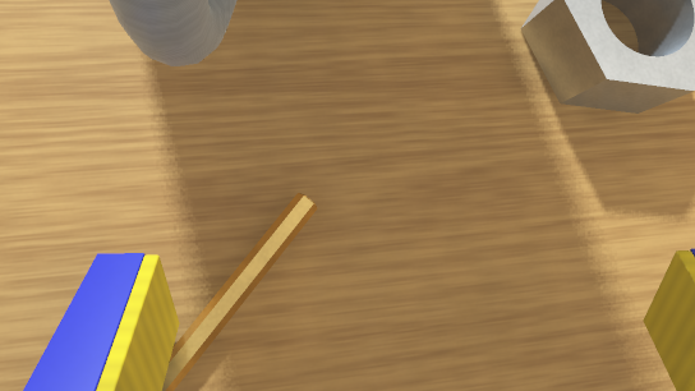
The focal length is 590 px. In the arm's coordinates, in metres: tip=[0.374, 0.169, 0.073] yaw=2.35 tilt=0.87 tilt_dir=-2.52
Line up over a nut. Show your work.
Nut: at (653, 9)
Spot straight below the gripper: (386, 285)
Gap right in the picture ≈ 0.058 m
Gap up in the picture ≈ 0.058 m
Picture right, in the arm's axes = (cos(yaw), sin(yaw)) = (cos(2.35), sin(2.35)) = (-0.703, 0.711)
Picture up, in the arm's axes = (-sin(yaw), cos(yaw)) = (-0.711, -0.703)
Move = gap right × picture right + gap up × picture up = 0.058 × (-0.703, 0.711) + 0.058 × (-0.711, -0.703) = (-0.082, 0.000) m
New position = tip + move = (0.374, 0.169) + (-0.082, 0.000) = (0.292, 0.169) m
Length of the move = √((-0.082)² + 0.000²) = 0.082 m
Lined up before the move (within 0.02 m)? 0.082 ≥ 0.02, so no
